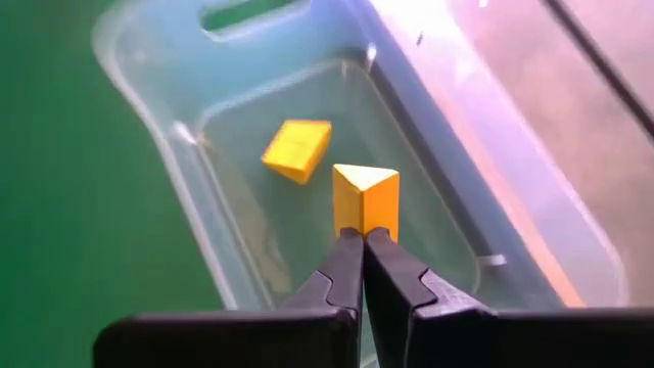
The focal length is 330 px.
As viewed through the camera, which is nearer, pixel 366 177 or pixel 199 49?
pixel 366 177

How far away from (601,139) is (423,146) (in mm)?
135

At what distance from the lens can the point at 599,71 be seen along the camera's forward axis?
0.244 metres

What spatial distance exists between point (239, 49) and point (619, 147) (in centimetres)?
26.7

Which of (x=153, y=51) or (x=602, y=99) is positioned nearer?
(x=153, y=51)

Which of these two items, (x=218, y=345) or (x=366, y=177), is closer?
(x=218, y=345)

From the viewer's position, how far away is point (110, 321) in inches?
6.70

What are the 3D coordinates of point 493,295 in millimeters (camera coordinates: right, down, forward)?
(87, 59, 180)

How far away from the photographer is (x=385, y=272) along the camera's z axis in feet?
0.244

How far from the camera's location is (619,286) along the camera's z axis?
20.0 cm

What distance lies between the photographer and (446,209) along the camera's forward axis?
0.653ft

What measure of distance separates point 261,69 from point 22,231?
0.160 m

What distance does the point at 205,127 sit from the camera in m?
0.201

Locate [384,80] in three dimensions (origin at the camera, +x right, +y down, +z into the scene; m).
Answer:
(0.031, -0.065, 0.204)

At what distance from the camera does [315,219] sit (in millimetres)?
191

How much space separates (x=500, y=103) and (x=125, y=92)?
24.3 cm

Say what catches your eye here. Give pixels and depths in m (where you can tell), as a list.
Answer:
- clear bin [429,133]
- small yellow wedge block [365,197]: 0.100 m

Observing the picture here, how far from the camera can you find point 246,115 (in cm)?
20.4
